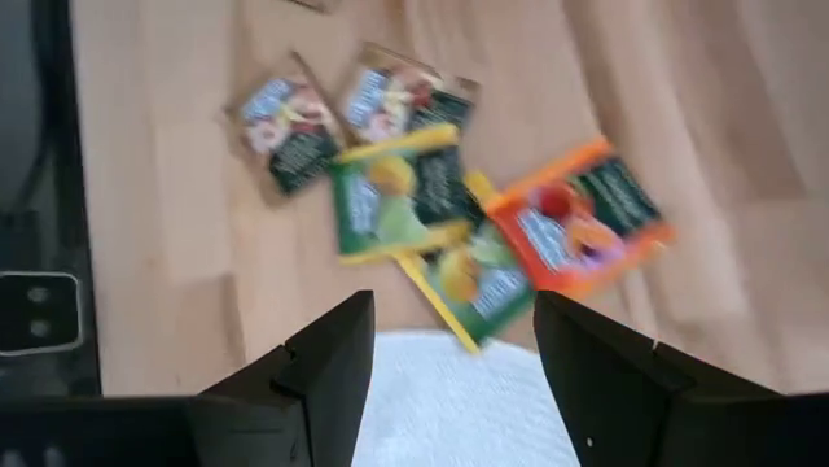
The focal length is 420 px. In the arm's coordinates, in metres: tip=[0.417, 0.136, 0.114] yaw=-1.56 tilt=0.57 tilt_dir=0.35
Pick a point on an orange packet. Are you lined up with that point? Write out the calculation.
Orange packet: at (577, 215)
Where the gripper would land: (489, 306)
Gap right in the image ≈ 0.046 m
Gap up in the image ≈ 0.047 m
Image right, in the arm's axes = (cos(yaw), sin(yaw)) = (cos(-1.56), sin(-1.56)) = (0.011, -1.000)
Image up, in the arm's axes = (-sin(yaw), cos(yaw)) = (1.000, 0.011)
Move = gap right × image right + gap up × image up = 0.046 × (0.011, -1.000) + 0.047 × (1.000, 0.011) = (0.048, -0.045) m
Target = tip + move = (0.417, 0.136) + (0.048, -0.045) = (0.465, 0.091) m
Length of the move = √(0.048² + (-0.045)²) = 0.066 m
Lined up (within 0.02 m)? 0.066 ≥ 0.02, so no
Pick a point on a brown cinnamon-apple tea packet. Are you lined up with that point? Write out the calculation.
Brown cinnamon-apple tea packet: at (402, 97)
Where the gripper would land: (489, 306)
Gap right in the image ≈ -0.046 m
Gap up in the image ≈ 0.117 m
Image right, in the arm's axes = (cos(yaw), sin(yaw)) = (cos(-1.56), sin(-1.56)) = (0.011, -1.000)
Image up, in the arm's axes = (-sin(yaw), cos(yaw)) = (1.000, 0.011)
Move = gap right × image right + gap up × image up = -0.046 × (0.011, -1.000) + 0.117 × (1.000, 0.011) = (0.116, 0.047) m
Target = tip + move = (0.417, 0.136) + (0.116, 0.047) = (0.533, 0.183) m
Length of the move = √(0.116² + 0.047²) = 0.125 m
Lined up (within 0.02 m)? 0.125 ≥ 0.02, so no
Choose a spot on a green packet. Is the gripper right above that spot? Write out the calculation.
Green packet: at (398, 175)
Where the gripper would land: (489, 306)
Gap right in the image ≈ -0.047 m
Gap up in the image ≈ 0.071 m
Image right, in the arm's axes = (cos(yaw), sin(yaw)) = (cos(-1.56), sin(-1.56)) = (0.011, -1.000)
Image up, in the arm's axes = (-sin(yaw), cos(yaw)) = (1.000, 0.011)
Move = gap right × image right + gap up × image up = -0.047 × (0.011, -1.000) + 0.071 × (1.000, 0.011) = (0.070, 0.048) m
Target = tip + move = (0.417, 0.136) + (0.070, 0.048) = (0.487, 0.184) m
Length of the move = √(0.070² + 0.048²) = 0.085 m
Lined up (within 0.02 m)? 0.085 ≥ 0.02, so no
